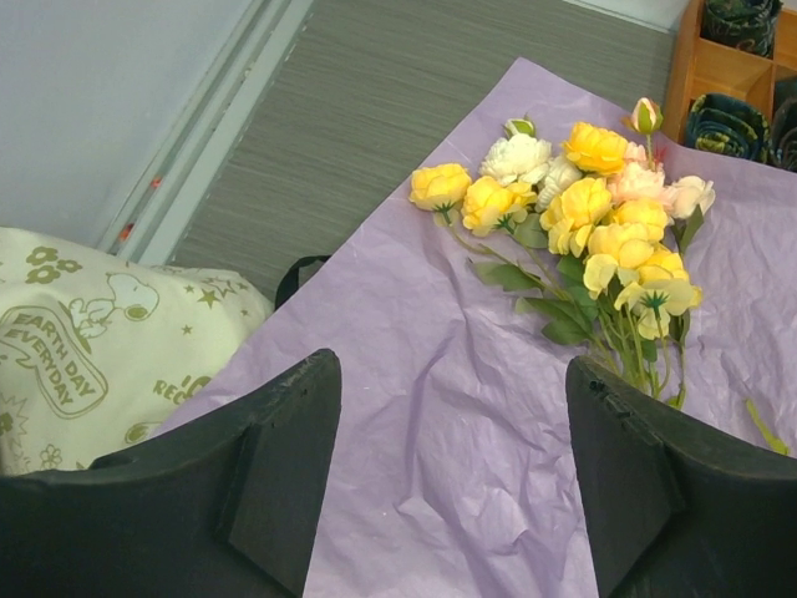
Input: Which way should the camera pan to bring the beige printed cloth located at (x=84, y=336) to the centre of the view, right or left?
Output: left
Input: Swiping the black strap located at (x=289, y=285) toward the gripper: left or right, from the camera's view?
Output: right
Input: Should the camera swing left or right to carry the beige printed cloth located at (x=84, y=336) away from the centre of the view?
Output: right
